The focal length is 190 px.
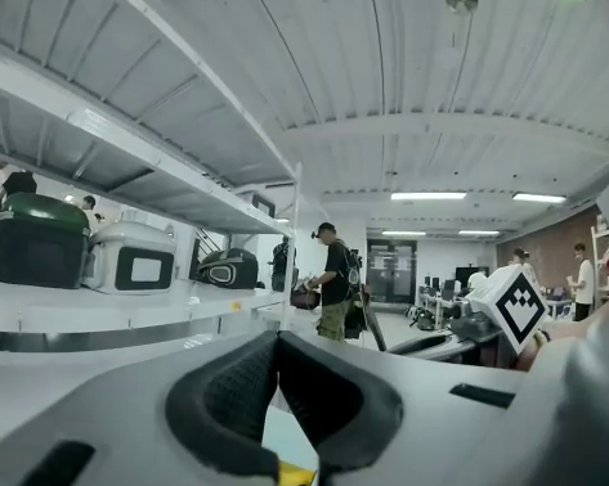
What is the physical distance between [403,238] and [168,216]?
5.59 m

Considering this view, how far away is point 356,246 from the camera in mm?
4964

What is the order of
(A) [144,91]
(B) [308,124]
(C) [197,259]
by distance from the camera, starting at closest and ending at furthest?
(A) [144,91], (B) [308,124], (C) [197,259]

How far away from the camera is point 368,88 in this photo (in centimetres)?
154.8

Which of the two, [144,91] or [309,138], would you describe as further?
[309,138]

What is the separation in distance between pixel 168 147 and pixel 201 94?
1.735 ft

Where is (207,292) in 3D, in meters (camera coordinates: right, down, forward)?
(-0.458, 0.243, 0.840)

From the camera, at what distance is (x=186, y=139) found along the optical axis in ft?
3.04

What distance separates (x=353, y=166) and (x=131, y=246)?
3.14 meters

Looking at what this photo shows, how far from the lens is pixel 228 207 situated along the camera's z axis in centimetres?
73.7

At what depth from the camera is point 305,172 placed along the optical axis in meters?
3.27

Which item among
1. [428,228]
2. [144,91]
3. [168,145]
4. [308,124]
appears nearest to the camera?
[144,91]

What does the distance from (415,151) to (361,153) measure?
0.77m

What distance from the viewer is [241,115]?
0.73 metres

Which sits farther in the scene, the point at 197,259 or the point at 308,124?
the point at 197,259

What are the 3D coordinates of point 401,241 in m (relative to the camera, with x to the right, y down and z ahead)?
(2.723, -0.044, 5.263)

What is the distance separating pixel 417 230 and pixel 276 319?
4716 mm

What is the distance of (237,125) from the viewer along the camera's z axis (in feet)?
2.75

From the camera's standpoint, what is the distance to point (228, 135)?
920mm

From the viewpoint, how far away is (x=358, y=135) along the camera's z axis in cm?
206.2

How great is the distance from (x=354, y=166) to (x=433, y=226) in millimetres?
3429

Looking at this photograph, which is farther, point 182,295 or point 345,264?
point 345,264

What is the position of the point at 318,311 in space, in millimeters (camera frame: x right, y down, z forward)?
(175, 807, 2212)
